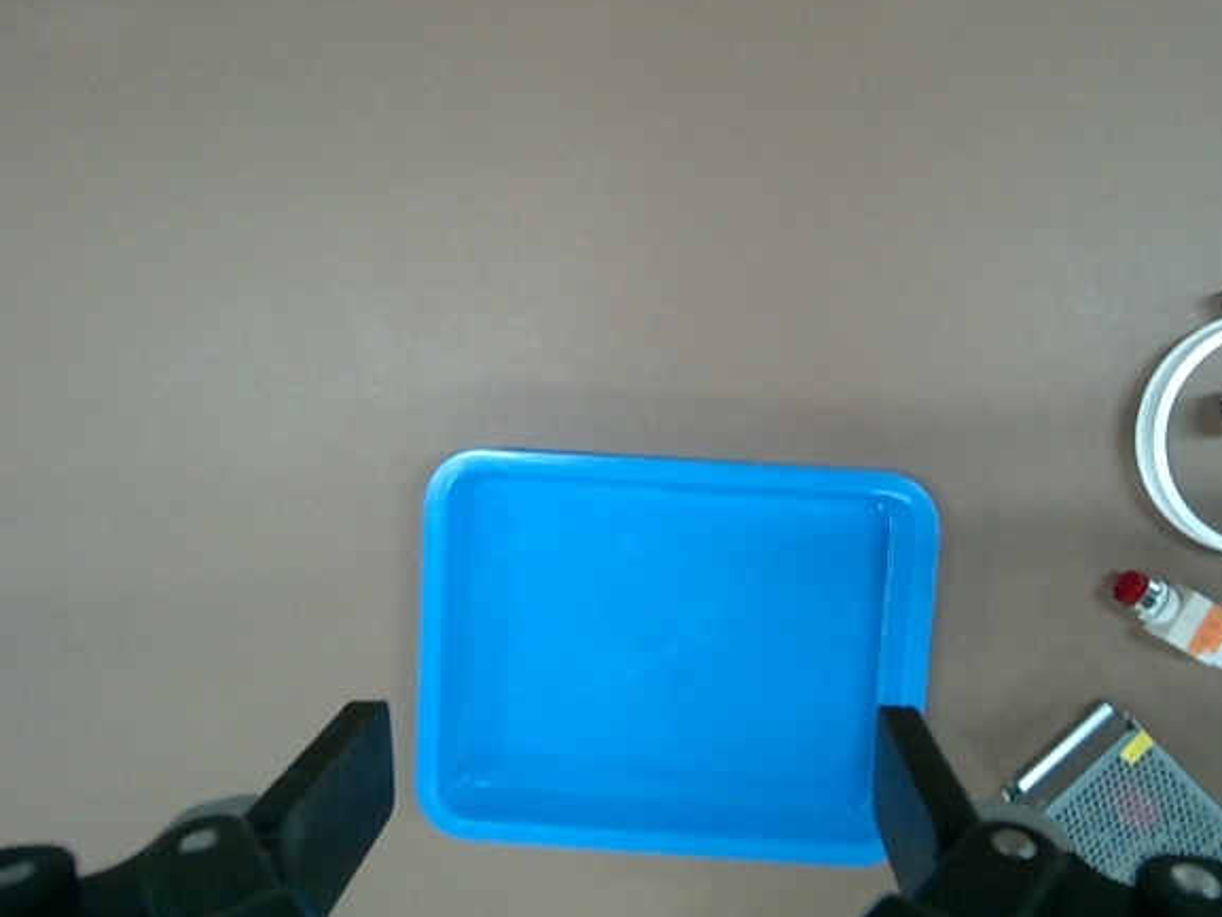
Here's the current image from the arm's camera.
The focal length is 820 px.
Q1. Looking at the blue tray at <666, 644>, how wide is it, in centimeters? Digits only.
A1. 33.3

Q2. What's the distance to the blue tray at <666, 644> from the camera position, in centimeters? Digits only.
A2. 56.5

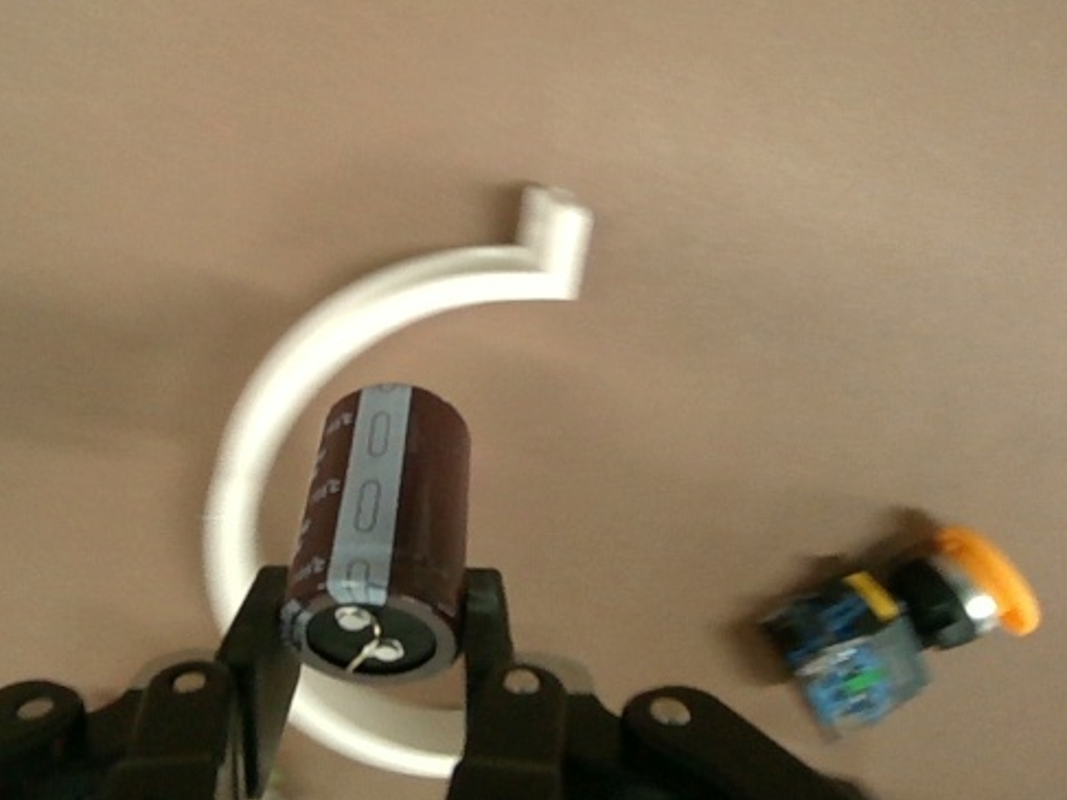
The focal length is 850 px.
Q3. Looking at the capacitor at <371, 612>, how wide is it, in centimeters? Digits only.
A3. 2.8

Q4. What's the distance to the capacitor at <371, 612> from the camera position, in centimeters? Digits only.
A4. 13.2

